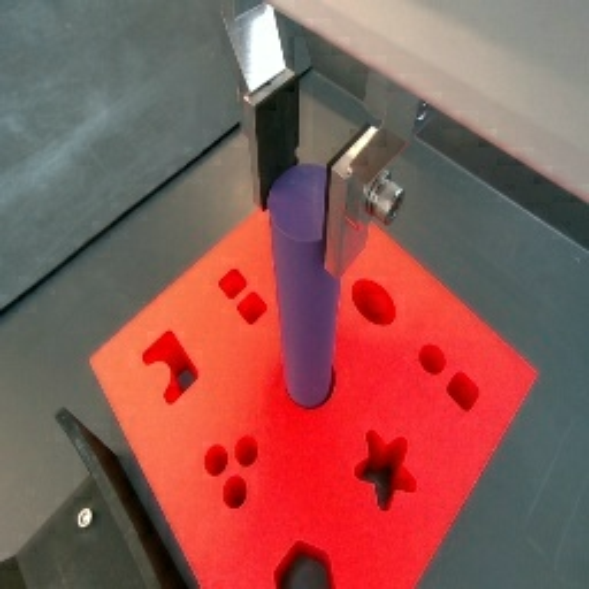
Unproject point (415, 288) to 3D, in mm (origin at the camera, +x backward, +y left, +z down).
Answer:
(-280, -100, -3)

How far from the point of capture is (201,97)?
437 mm

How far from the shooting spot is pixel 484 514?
252mm

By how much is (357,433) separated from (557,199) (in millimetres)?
286

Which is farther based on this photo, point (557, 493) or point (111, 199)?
point (111, 199)

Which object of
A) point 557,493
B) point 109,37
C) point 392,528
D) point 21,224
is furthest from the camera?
point 109,37

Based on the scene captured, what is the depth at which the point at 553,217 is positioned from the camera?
36.1cm

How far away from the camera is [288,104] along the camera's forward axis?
13.3 cm

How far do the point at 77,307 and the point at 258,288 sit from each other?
7.57 inches

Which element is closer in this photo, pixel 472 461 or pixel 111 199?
pixel 472 461

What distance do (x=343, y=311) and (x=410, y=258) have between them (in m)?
0.07

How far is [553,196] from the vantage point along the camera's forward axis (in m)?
0.35

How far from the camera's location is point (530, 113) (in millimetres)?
62

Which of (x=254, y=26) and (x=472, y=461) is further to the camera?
(x=472, y=461)

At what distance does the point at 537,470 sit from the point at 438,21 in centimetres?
28.7

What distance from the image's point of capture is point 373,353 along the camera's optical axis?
25.8 cm

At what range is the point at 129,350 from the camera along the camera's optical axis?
26.9 centimetres

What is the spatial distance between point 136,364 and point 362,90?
1.224 feet

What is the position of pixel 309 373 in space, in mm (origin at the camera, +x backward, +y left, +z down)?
(-208, -12, 35)

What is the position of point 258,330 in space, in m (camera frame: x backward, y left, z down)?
(-0.271, 0.022, 0.020)

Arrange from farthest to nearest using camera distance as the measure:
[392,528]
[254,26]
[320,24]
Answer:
[392,528] → [254,26] → [320,24]

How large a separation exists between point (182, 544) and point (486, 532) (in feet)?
0.67

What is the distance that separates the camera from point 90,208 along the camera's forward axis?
383 mm
